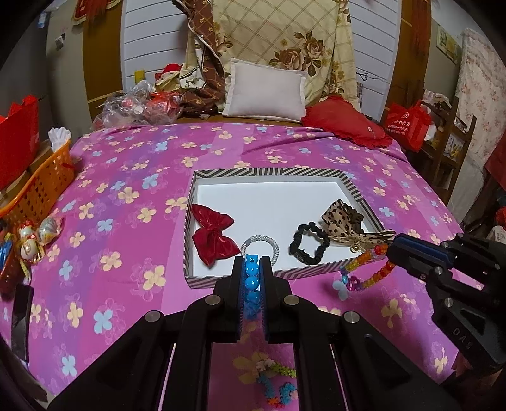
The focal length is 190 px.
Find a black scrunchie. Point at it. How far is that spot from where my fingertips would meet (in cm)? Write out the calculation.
Where the fingertips would meet: at (253, 262), depth ≈ 13.1 cm
Black scrunchie: at (294, 250), depth ≈ 27.6 cm
Forward = object depth − fingertip depth = 27.6 − 13.1 = 14.5 cm
Right of the fingertips ≈ 6.0 cm
Down from the fingertips ≈ 2.1 cm
Total distance = √(forward² + right² + down²) = √(14.5² + 6.0² + 2.1²) = 15.8 cm
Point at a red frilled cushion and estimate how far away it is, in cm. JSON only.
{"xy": [332, 114], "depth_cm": 73.2}
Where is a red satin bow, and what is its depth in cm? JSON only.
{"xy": [213, 246], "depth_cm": 25.8}
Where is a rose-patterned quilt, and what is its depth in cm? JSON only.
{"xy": [113, 266], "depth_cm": 23.8}
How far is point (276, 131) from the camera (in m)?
0.606
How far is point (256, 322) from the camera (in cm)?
21.0
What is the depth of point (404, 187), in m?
0.476
